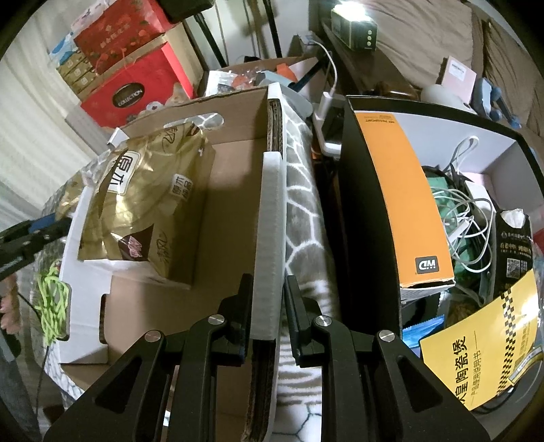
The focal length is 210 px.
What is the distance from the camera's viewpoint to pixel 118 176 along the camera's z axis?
0.118 m

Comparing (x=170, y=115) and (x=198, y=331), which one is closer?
(x=198, y=331)

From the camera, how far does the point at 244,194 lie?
0.172 meters

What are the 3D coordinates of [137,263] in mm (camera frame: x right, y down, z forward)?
(-84, 24, 114)

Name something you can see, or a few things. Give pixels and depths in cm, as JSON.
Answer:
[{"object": "box wall", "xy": [270, 238], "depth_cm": 9.5}, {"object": "cardboard box", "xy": [224, 190], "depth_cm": 17.7}]

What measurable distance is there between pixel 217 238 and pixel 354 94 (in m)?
0.352

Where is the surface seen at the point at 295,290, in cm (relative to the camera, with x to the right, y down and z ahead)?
(1.4, 3.2, 10.0)

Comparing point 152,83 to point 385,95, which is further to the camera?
point 152,83

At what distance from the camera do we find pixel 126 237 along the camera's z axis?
0.111 m

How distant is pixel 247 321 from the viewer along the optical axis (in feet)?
0.272

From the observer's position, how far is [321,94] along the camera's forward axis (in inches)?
18.67

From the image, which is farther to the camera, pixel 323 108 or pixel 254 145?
pixel 323 108

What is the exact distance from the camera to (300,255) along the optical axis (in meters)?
0.147

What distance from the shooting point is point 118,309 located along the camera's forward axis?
0.509ft

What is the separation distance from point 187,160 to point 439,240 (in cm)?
18.2

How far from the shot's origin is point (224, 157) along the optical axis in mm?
193

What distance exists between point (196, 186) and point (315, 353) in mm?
145

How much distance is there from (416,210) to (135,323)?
0.769 ft
